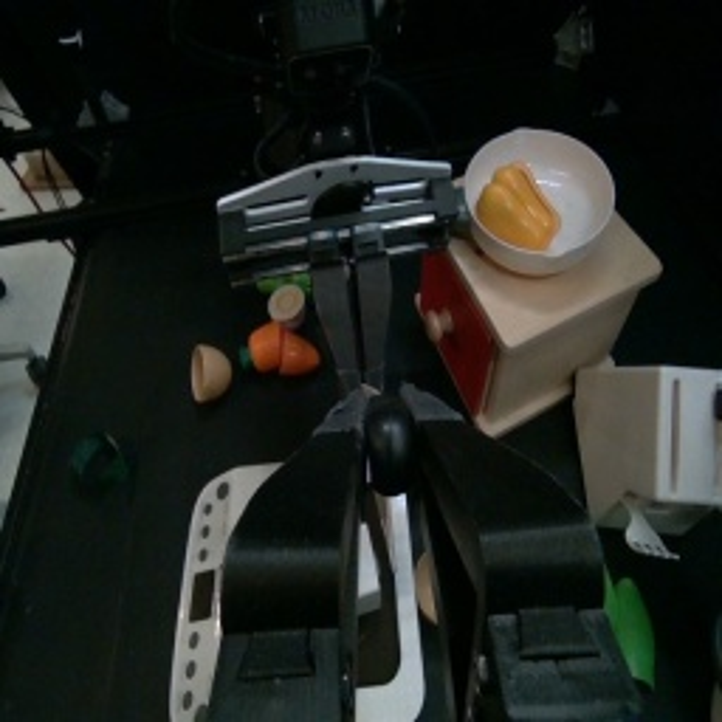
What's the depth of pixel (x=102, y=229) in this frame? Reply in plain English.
From where the picture was taken, pixel (x=102, y=229) is about 572 millimetres away.
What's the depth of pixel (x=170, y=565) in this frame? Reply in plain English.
From where the picture was taken, pixel (x=170, y=565) is about 359 millimetres away.
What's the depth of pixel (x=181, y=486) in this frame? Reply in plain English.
From where the picture was taken, pixel (x=181, y=486) is about 393 millimetres away.
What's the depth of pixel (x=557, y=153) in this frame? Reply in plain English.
From where the picture was taken, pixel (x=557, y=153) is about 371 millimetres away.
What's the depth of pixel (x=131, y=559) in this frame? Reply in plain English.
From where the picture was taken, pixel (x=131, y=559) is about 363 millimetres away.
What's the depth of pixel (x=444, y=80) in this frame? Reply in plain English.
From where the picture was taken, pixel (x=444, y=80) is about 682 millimetres away.
